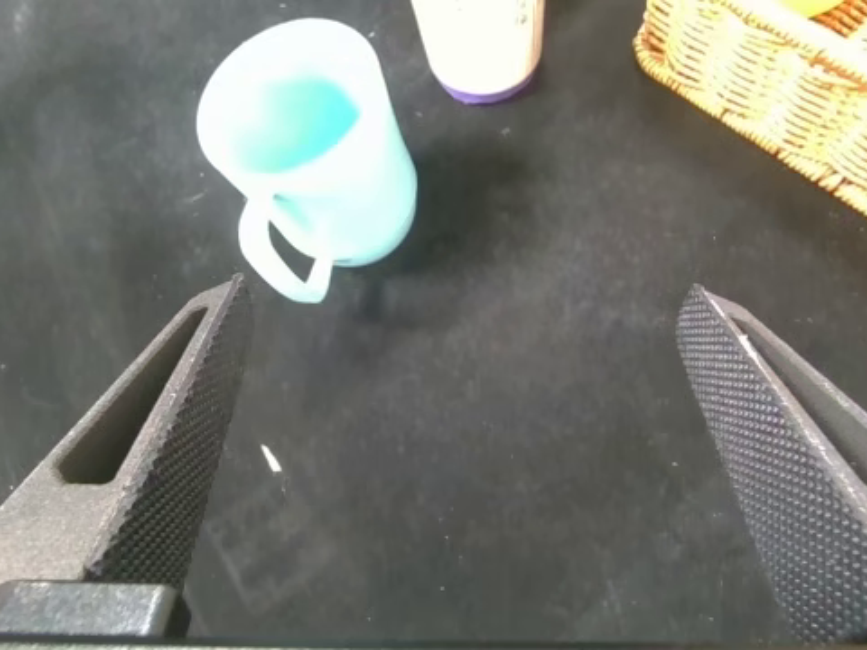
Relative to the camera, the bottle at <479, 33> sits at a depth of 28.3 cm.
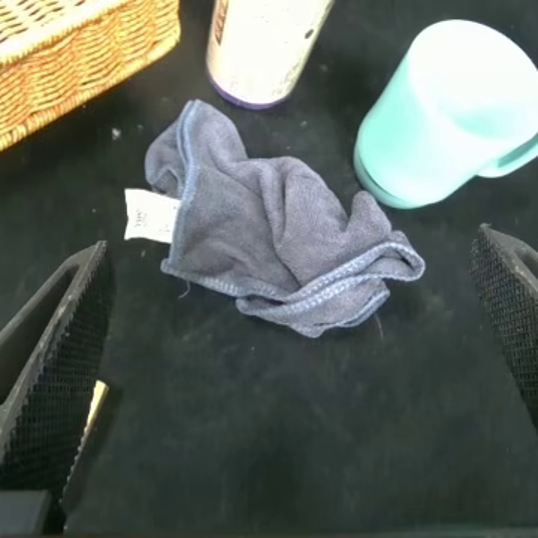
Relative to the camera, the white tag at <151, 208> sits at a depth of 24.1 cm.
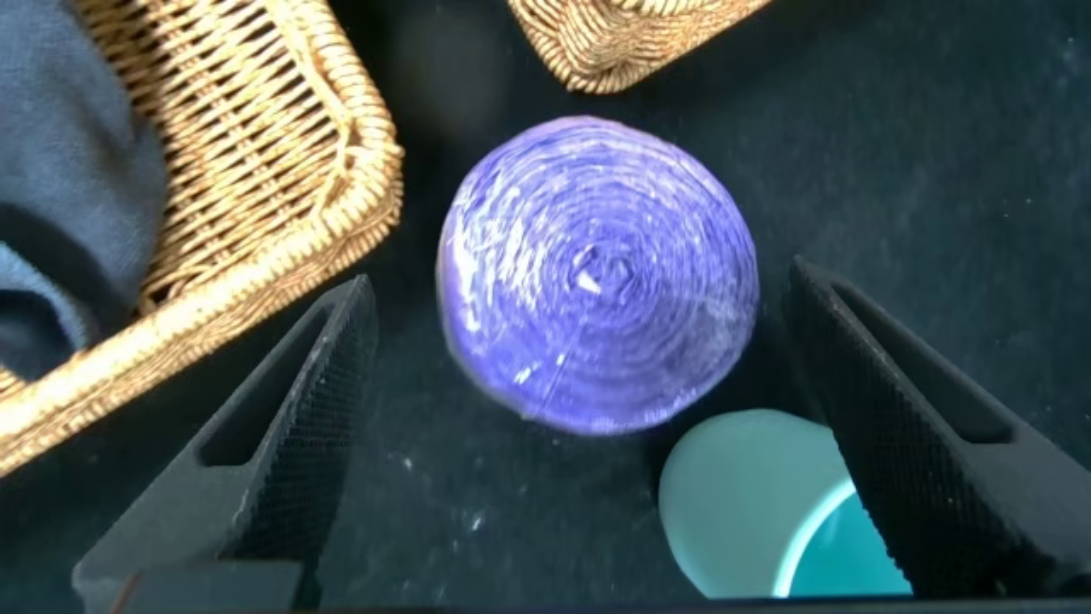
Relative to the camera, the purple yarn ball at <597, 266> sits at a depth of 10.0 cm.
